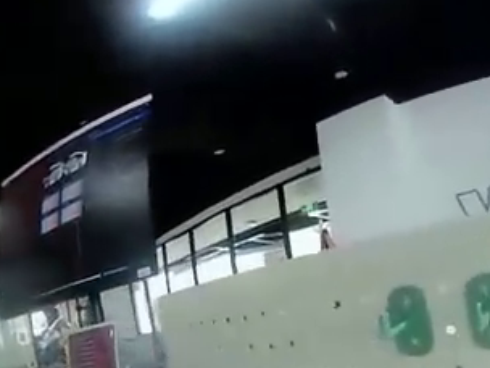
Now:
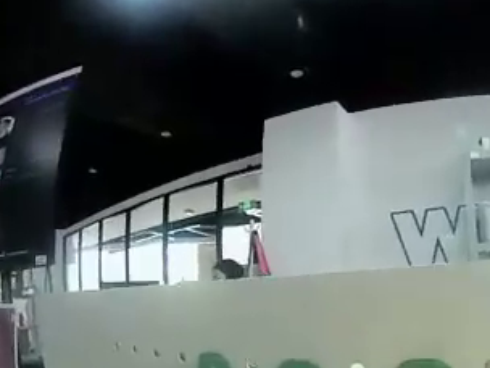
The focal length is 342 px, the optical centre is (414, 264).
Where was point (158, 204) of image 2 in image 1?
[221, 219]
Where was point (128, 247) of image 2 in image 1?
[195, 264]
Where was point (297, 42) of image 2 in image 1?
[334, 46]
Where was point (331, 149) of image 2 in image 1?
[386, 141]
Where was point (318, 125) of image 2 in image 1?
[370, 120]
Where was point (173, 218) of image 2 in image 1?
[237, 230]
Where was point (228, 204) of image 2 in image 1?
[291, 209]
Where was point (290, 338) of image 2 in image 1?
[474, 258]
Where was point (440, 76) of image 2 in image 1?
[481, 56]
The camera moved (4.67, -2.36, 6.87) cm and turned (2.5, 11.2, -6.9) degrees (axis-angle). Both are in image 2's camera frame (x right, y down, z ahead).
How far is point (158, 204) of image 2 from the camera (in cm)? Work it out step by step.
Match in image 1: (221, 219)
Lens distortion: too large to triangulate
Estimated depth ≈ 380.2 cm
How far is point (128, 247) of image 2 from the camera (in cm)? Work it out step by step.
Match in image 1: (195, 264)
Lens distortion: too large to triangulate
Estimated depth ≈ 391.6 cm
